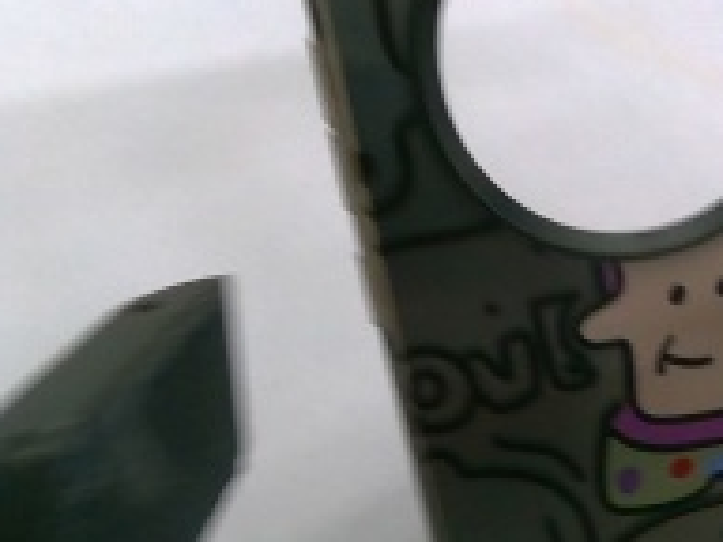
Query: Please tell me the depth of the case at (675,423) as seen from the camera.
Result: 11.7 centimeters
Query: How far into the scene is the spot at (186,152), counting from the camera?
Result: 25.4 centimeters
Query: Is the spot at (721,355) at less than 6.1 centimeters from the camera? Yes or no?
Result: No
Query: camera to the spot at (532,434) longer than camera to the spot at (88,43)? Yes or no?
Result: No
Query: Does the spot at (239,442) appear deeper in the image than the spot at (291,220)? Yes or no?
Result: No
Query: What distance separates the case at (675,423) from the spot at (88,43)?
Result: 22.0 centimeters
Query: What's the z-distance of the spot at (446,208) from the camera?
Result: 11.0 centimeters
